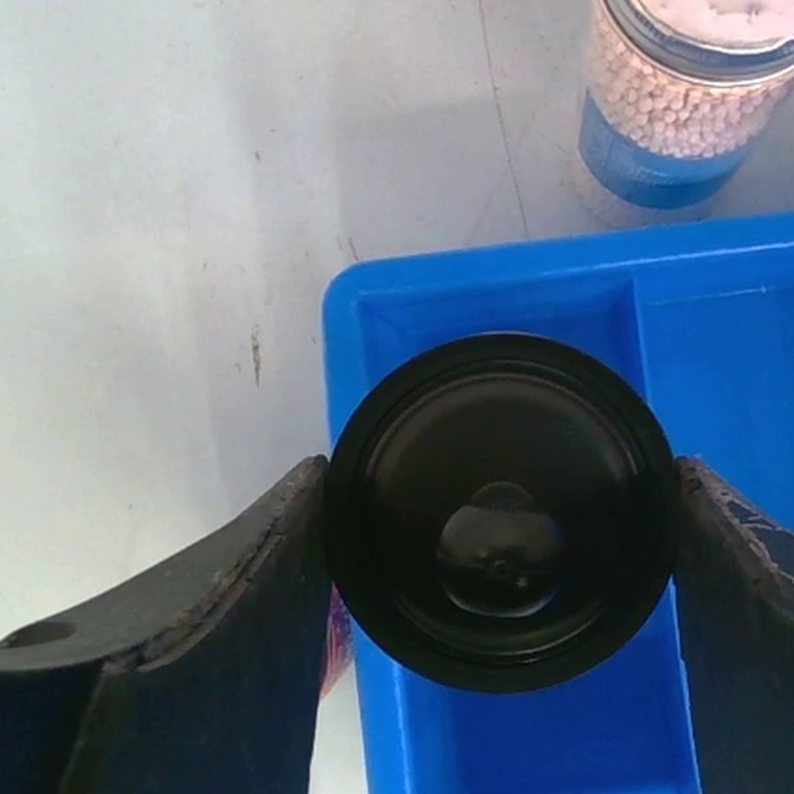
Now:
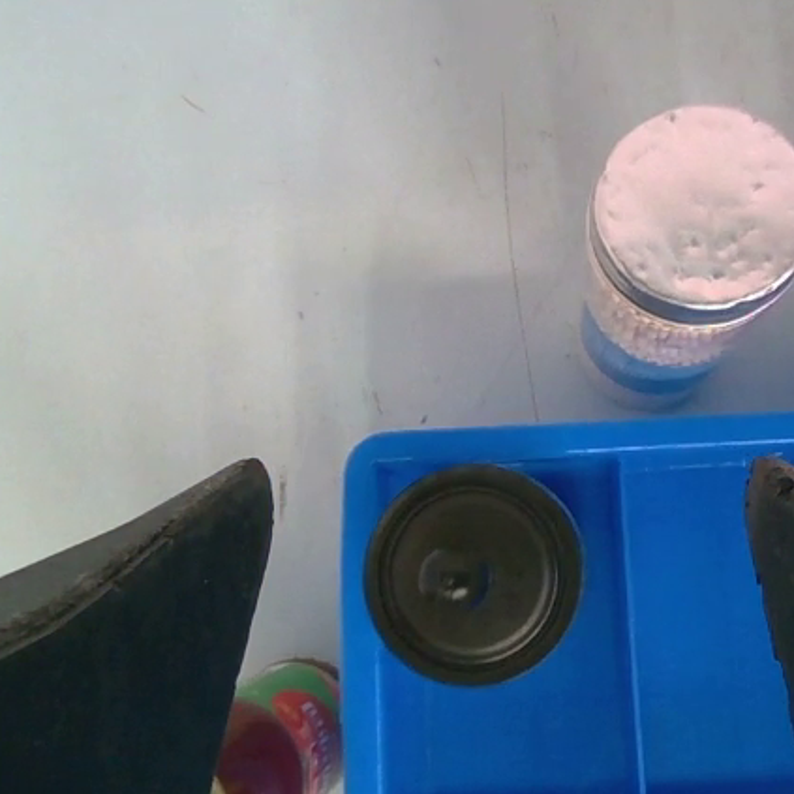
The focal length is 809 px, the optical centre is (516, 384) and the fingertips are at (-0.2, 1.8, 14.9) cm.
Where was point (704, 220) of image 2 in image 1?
out of view
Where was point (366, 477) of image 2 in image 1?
[349, 316]
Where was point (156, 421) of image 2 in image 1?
[107, 288]
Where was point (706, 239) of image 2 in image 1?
out of view
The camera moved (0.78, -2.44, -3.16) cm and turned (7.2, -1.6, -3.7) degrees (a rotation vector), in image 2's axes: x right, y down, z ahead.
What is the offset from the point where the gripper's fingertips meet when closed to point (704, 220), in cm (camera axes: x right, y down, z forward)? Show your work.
In image 1: out of view, so can't triangulate
Depth by eye ≈ 20.4 cm
Right of the camera = (x - centre x) * depth / focal length = (704 - 516) * 20.4 / 809 = 4.7 cm
Down from the camera = (y - centre y) * depth / focal length = (220 - 384) * 20.4 / 809 = -4.1 cm
From the fingertips = (right, down, depth) - fingertips = (4.7, -4.1, 20.4) - (-0.2, 1.8, 14.9) = (4.9, -5.9, 5.5) cm
Between the fingers? no
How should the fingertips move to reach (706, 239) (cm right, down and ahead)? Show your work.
In image 1: out of view, so can't triangulate
Depth by eye ≈ 20.3 cm
Right of the camera = (x - centre x) * depth / focal length = (706 - 516) * 20.3 / 809 = 4.8 cm
Down from the camera = (y - centre y) * depth / focal length = (239 - 384) * 20.3 / 809 = -3.6 cm
From the fingertips = (right, down, depth) - fingertips = (4.8, -3.6, 20.3) - (-0.2, 1.8, 14.9) = (5.0, -5.4, 5.4) cm
Between the fingers? no
